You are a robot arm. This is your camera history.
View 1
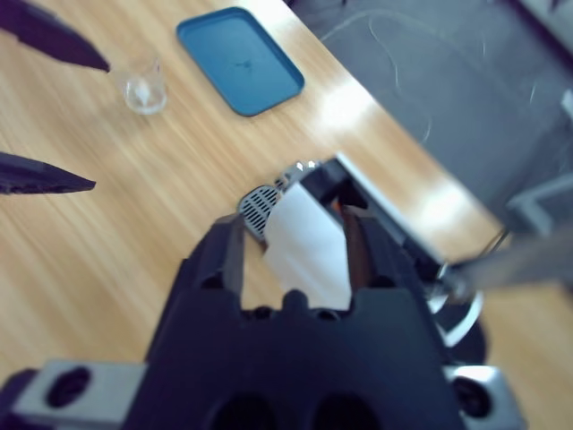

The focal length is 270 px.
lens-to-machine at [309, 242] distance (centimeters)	24
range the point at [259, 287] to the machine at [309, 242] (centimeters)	19
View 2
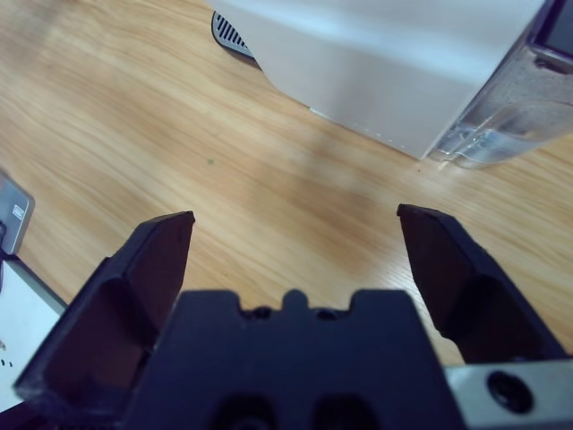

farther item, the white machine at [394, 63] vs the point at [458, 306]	white machine at [394, 63]
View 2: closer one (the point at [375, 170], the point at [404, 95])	point at [404, 95]
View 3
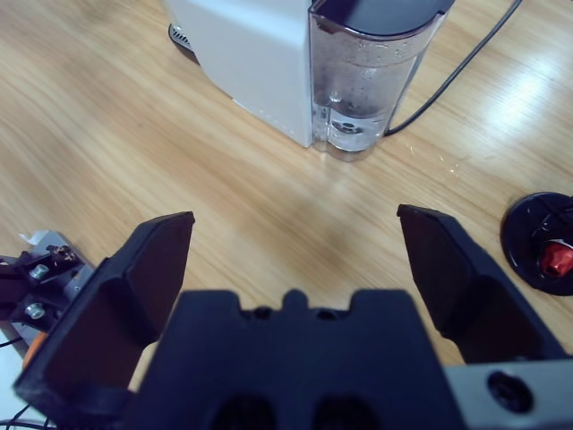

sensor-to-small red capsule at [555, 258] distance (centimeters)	24
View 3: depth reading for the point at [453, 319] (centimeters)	9
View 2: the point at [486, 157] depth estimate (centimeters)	21
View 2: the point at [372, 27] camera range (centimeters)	13
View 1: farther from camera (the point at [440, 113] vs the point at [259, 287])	point at [440, 113]
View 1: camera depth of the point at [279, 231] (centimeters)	27
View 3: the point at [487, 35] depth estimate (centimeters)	34
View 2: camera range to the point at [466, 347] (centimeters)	8
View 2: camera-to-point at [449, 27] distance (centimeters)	11
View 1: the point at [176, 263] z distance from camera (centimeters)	39
